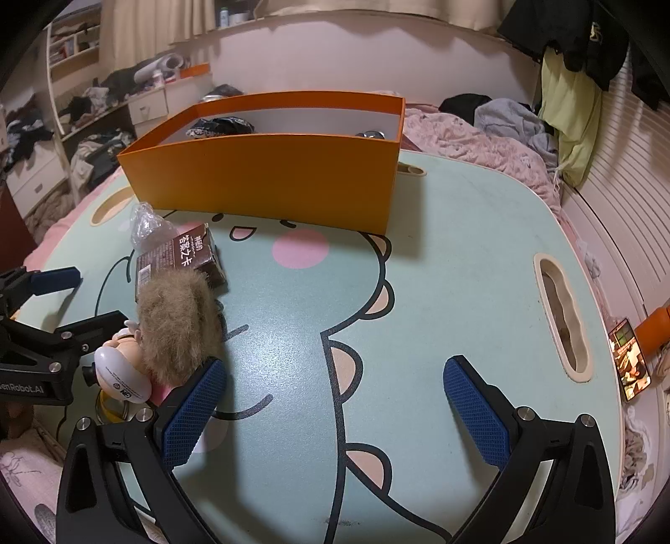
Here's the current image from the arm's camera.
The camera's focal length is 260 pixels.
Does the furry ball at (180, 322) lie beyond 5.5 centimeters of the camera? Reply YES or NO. YES
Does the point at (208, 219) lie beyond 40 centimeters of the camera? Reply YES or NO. NO
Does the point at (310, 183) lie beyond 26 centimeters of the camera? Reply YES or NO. NO
